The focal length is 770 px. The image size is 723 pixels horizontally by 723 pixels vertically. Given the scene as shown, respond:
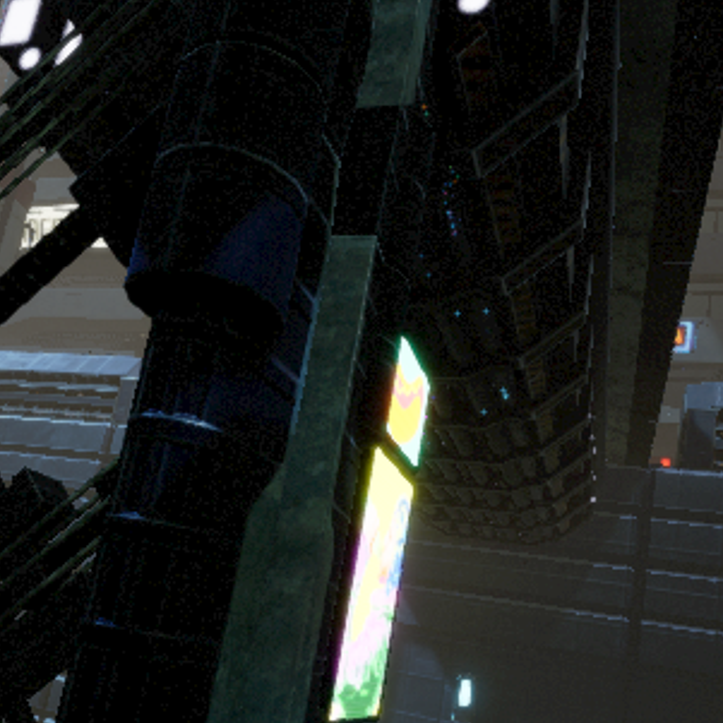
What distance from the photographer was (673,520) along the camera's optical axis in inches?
552

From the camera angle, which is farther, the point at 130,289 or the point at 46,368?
the point at 46,368

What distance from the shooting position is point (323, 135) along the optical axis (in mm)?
2360

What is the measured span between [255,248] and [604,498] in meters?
13.7

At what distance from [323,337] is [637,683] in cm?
1298

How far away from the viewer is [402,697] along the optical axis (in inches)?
555

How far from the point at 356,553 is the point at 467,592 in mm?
12307

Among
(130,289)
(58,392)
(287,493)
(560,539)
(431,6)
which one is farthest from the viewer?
(58,392)

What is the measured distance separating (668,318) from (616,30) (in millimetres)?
5053

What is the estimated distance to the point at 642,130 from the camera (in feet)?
22.1

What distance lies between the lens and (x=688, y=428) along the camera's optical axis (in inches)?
590

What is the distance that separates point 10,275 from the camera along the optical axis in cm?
220

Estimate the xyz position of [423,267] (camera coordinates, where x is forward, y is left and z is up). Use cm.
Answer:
(527, -39, 57)

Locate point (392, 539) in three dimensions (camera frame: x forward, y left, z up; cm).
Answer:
(361, -14, -87)

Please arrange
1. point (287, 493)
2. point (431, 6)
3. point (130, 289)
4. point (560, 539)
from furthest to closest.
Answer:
point (560, 539)
point (431, 6)
point (287, 493)
point (130, 289)

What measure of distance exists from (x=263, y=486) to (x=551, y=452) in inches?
311

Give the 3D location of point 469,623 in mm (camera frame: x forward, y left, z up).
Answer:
(14147, -2036, -5041)

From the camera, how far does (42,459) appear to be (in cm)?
1848

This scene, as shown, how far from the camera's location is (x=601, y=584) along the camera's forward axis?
13.8 m

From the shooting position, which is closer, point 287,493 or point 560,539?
point 287,493

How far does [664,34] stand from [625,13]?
12.7 inches

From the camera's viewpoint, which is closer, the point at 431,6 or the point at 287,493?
the point at 287,493

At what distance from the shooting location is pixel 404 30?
3.13 meters
